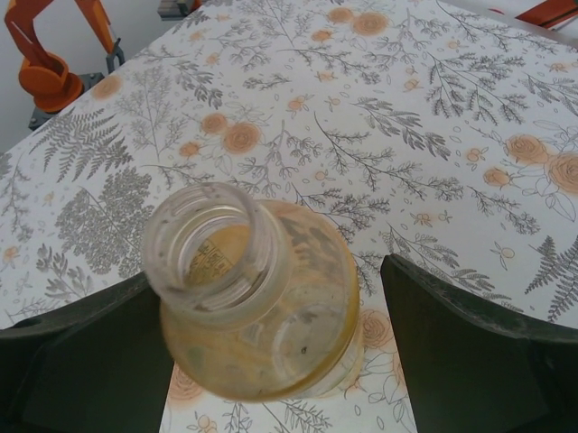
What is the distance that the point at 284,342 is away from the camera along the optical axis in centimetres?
9.0

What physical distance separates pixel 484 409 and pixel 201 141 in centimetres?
34.8

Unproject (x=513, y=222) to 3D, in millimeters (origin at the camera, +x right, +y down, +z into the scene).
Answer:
(171, 6, 270)

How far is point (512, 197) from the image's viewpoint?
27.9 centimetres

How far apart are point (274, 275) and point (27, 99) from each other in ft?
1.824

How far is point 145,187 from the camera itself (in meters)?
0.358

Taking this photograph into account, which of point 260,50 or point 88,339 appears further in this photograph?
point 260,50

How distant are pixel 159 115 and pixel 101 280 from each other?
19.6 cm

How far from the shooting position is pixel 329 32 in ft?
1.356

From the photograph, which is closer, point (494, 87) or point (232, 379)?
point (232, 379)

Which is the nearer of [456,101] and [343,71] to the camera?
[456,101]

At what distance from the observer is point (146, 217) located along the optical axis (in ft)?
1.118

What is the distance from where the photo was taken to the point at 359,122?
0.343m

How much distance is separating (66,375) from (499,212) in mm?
295

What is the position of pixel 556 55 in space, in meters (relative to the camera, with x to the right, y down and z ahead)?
(0.253, -0.152, 0.334)

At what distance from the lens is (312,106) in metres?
0.364

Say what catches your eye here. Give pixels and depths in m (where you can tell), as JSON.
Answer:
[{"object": "small clear plastic amber bottle", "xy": [281, 334]}, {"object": "floral-patterned bench", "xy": [379, 108], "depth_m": 0.346}]

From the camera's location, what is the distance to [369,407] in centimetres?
23.3
